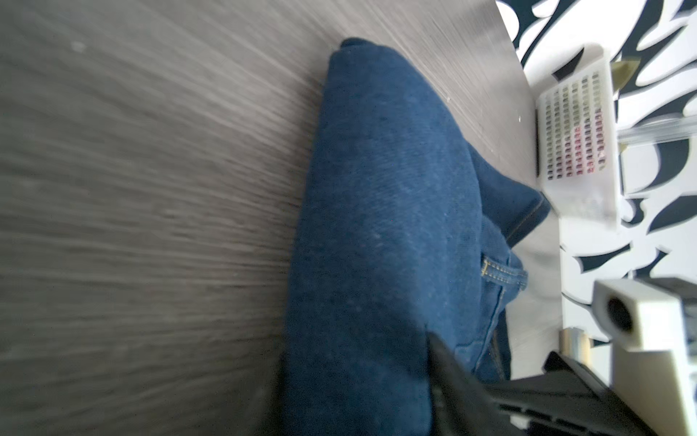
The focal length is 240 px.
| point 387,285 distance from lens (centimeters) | 8 |
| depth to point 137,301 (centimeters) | 7 |
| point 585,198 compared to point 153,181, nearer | point 153,181 |
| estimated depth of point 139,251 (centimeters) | 7 |
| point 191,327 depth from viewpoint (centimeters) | 8 |
